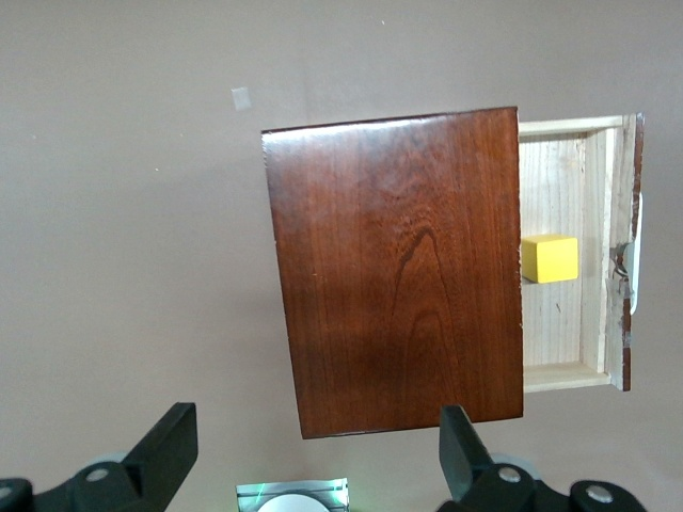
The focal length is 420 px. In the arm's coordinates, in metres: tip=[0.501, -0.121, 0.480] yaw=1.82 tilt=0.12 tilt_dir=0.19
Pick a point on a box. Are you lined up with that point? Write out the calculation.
Box: pixel (395, 268)
Where the gripper would land: (336, 264)
Error right in the image ≈ 0.062 m
Error up in the image ≈ -0.005 m
Image right, in the arm's axes = (cos(yaw), sin(yaw)) = (cos(1.82), sin(1.82)) = (-0.247, 0.969)
Image up, in the arm's axes = (-sin(yaw), cos(yaw)) = (-0.969, -0.247)
Move = error right * image right + error up * image up = 0.062 * (-0.247, 0.969) + (-0.005) * (-0.969, -0.247) = (-0.010, 0.061) m
Target = tip + move = (0.501, -0.121) + (-0.010, 0.061) = (0.491, -0.060) m
Distance to move = sqrt((-0.010)^2 + 0.061^2) = 0.062 m
Lined up (within 0.02 m)? 0.062 >= 0.02, so no
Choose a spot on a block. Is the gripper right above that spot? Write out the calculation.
Block: pixel (549, 258)
Where the gripper would land: (336, 264)
Error right in the image ≈ 0.245 m
Error up in the image ≈ -0.007 m
Image right, in the arm's axes = (cos(yaw), sin(yaw)) = (cos(1.82), sin(1.82)) = (-0.247, 0.969)
Image up, in the arm's axes = (-sin(yaw), cos(yaw)) = (-0.969, -0.247)
Move = error right * image right + error up * image up = 0.245 * (-0.247, 0.969) + (-0.007) * (-0.969, -0.247) = (-0.054, 0.239) m
Target = tip + move = (0.501, -0.121) + (-0.054, 0.239) = (0.447, 0.118) m
Distance to move = sqrt((-0.054)^2 + 0.239^2) = 0.245 m
Lined up (within 0.02 m)? 0.245 >= 0.02, so no
